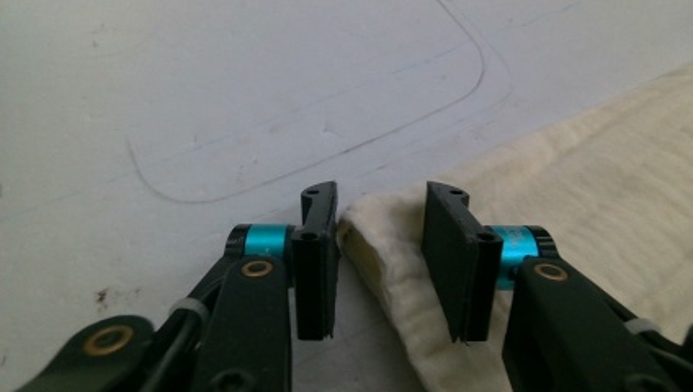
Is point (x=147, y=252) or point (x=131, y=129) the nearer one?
point (x=147, y=252)
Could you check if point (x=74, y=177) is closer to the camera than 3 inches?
No
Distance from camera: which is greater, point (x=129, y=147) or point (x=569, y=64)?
Point (x=569, y=64) is further away.
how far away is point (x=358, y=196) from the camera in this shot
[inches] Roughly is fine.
Point (x=358, y=196) sits about 4 inches away.
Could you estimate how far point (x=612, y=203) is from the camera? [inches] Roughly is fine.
Point (x=612, y=203) sits about 5 inches away.
